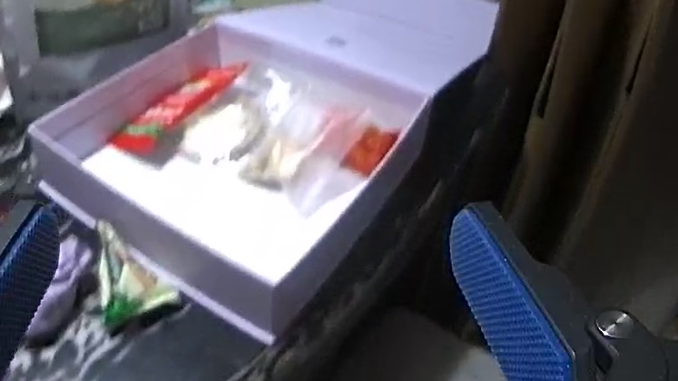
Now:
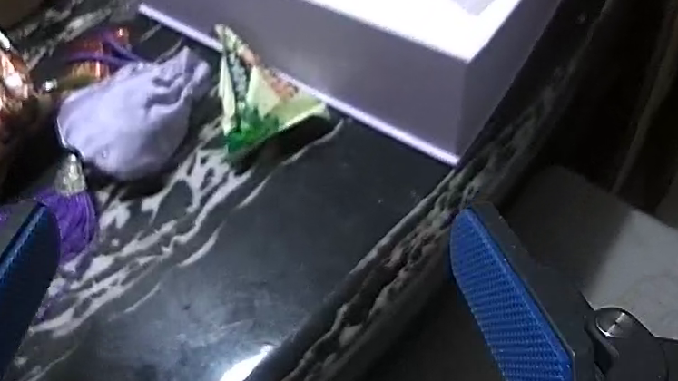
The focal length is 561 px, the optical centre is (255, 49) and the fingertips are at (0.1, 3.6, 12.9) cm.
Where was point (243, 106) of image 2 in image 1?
[116, 290]
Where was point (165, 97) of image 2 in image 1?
[59, 279]
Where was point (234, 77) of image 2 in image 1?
[111, 265]
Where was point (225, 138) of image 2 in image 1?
[102, 310]
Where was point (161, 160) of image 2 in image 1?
[55, 323]
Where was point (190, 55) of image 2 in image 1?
[78, 244]
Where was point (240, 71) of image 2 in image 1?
[115, 262]
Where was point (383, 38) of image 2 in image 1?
[216, 254]
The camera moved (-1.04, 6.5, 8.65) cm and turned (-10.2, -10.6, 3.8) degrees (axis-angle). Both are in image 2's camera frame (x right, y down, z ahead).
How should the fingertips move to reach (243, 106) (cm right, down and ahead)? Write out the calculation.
Same point in image 1: (116, 290)
Lens distortion: too large to triangulate
Depth by eye ≈ 25.5 cm
Right of the camera = (x - centre x) * depth / focal length = (243 - 255) * 25.5 / 561 = -0.5 cm
Down from the camera = (y - centre y) * depth / focal length = (106 - 49) * 25.5 / 561 = 2.6 cm
From the fingertips = (right, down, depth) - fingertips = (-0.5, 2.6, 25.5) - (0.1, 3.6, 12.9) = (-0.6, -1.0, 12.6) cm
If I closed now, would that point be between the fingertips? no
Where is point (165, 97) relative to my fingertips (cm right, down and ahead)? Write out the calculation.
Same point in image 1: (59, 279)
Lens distortion: too large to triangulate
Depth by eye ≈ 25.1 cm
Right of the camera = (x - centre x) * depth / focal length = (165 - 255) * 25.1 / 561 = -4.0 cm
Down from the camera = (y - centre y) * depth / focal length = (97 - 49) * 25.1 / 561 = 2.1 cm
From the fingertips = (right, down, depth) - fingertips = (-4.0, 2.1, 25.1) - (0.1, 3.6, 12.9) = (-4.1, -1.5, 12.2) cm
If I closed now, would that point be between the fingertips? no
